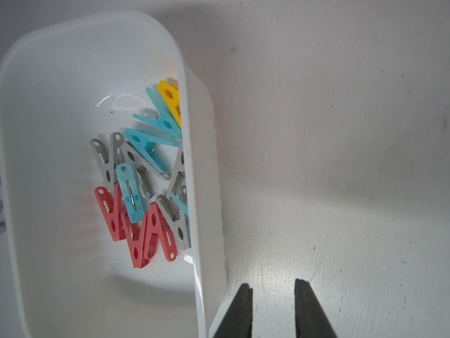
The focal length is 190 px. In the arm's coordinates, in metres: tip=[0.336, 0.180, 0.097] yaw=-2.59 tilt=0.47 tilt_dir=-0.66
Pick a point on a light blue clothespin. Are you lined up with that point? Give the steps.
Light blue clothespin: pixel (125, 171)
Where the gripper would land: (273, 233)
Offset right in the image ≈ -0.138 m
Offset up in the image ≈ 0.052 m
Image right, in the arm's axes = (cos(yaw), sin(yaw)) = (cos(-2.59), sin(-2.59)) = (-0.852, -0.524)
Image up, in the arm's axes = (-sin(yaw), cos(yaw)) = (0.524, -0.852)
Move = offset right × image right + offset up × image up = -0.138 × (-0.852, -0.524) + 0.052 × (0.524, -0.852) = (0.145, 0.028) m
New position = tip + move = (0.336, 0.180) + (0.145, 0.028) = (0.481, 0.208) m
Distance to move = √(0.145² + 0.028²) = 0.148 m
Lined up (within 0.02 m)? 0.148 ≥ 0.02, so no
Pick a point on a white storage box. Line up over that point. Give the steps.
White storage box: pixel (77, 72)
Where the gripper would land: (273, 233)
Offset right in the image ≈ -0.172 m
Offset up in the image ≈ 0.133 m
Image right, in the arm's axes = (cos(yaw), sin(yaw)) = (cos(-2.59), sin(-2.59)) = (-0.852, -0.524)
Image up, in the arm's axes = (-sin(yaw), cos(yaw)) = (0.524, -0.852)
Move = offset right × image right + offset up × image up = -0.172 × (-0.852, -0.524) + 0.133 × (0.524, -0.852) = (0.216, -0.023) m
New position = tip + move = (0.336, 0.180) + (0.216, -0.023) = (0.552, 0.157) m
Distance to move = √(0.216² + (-0.023)²) = 0.217 m
Already lined up (within 0.02 m)? 0.217 ≥ 0.02, so no
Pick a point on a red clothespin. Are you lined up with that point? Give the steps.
Red clothespin: pixel (115, 206)
Where the gripper would land: (273, 233)
Offset right in the image ≈ -0.154 m
Offset up in the image ≈ 0.019 m
Image right, in the arm's axes = (cos(yaw), sin(yaw)) = (cos(-2.59), sin(-2.59)) = (-0.852, -0.524)
Image up, in the arm's axes = (-sin(yaw), cos(yaw)) = (0.524, -0.852)
Move = offset right × image right + offset up × image up = -0.154 × (-0.852, -0.524) + 0.019 × (0.524, -0.852) = (0.141, 0.065) m
New position = tip + move = (0.336, 0.180) + (0.141, 0.065) = (0.477, 0.245) m
Distance to move = √(0.141² + 0.065²) = 0.155 m
Lined up (within 0.02 m)? 0.155 ≥ 0.02, so no
